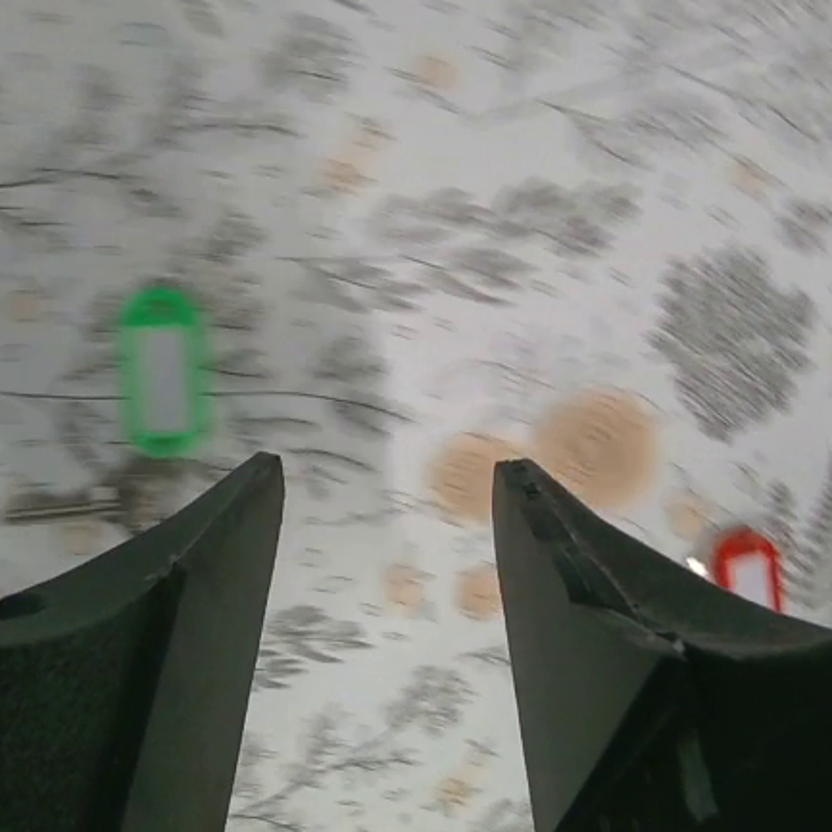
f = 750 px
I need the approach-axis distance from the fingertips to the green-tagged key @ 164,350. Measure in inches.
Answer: About 2.5 in.
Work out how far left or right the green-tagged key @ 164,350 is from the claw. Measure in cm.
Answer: 6.5 cm left.
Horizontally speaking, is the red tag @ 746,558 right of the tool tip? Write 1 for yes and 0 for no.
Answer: 1
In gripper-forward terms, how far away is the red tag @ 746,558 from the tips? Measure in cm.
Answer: About 3.5 cm.
